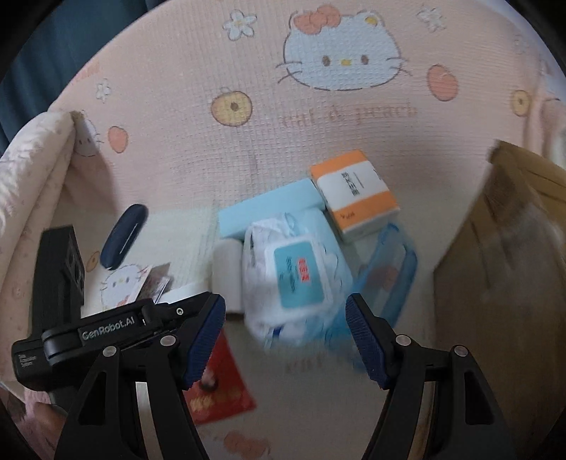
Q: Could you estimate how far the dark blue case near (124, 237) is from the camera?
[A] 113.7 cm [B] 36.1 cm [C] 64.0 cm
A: B
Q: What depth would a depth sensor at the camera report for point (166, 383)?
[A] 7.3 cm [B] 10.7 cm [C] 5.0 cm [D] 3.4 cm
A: C
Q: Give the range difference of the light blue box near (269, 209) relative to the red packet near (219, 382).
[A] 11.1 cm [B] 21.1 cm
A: A
